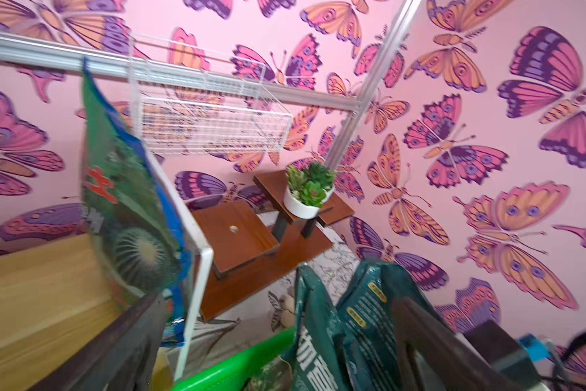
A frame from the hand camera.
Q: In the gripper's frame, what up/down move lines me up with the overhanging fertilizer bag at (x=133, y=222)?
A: Move 3.6 cm down.
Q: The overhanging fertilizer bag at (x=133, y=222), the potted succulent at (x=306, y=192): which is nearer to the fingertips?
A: The closer one is the overhanging fertilizer bag.
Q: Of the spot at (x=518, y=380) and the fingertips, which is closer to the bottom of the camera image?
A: The spot at (x=518, y=380) is nearer the bottom of the camera image than the fingertips.
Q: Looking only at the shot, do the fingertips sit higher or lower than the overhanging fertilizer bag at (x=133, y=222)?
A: In the shot, the fingertips appear lower than the overhanging fertilizer bag at (x=133, y=222).
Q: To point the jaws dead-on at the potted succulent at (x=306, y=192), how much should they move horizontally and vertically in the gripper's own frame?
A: Move the gripper 5.5 cm right and 15.4 cm down.
